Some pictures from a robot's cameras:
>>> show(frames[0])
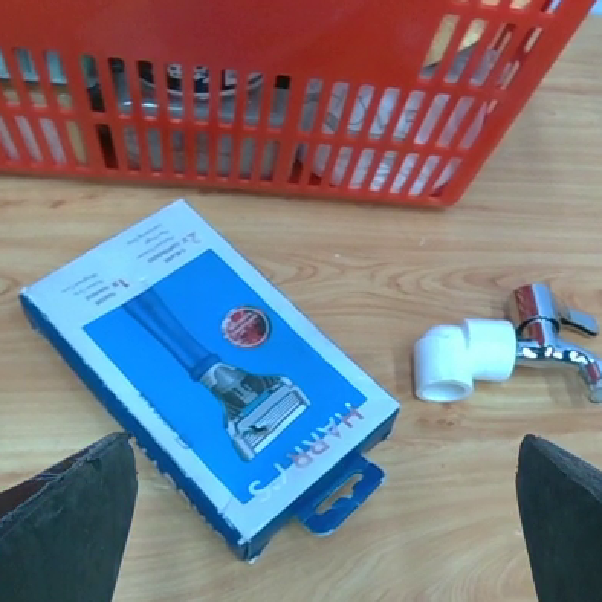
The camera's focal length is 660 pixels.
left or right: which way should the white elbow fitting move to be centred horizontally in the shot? left
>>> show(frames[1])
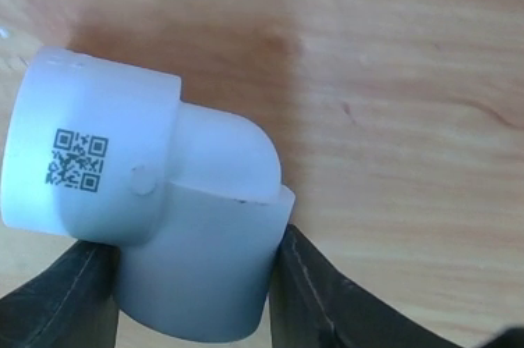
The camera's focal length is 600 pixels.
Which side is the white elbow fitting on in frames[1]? left
